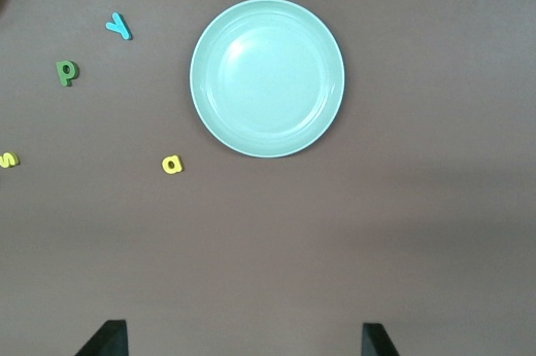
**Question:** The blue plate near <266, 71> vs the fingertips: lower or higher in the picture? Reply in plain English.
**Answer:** The blue plate near <266, 71> is higher in the picture.

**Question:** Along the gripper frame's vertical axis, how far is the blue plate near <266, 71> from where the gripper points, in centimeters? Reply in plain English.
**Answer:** Go 16.9 cm up.

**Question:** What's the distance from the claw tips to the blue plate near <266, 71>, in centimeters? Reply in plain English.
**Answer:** 42.0 cm, roughly.

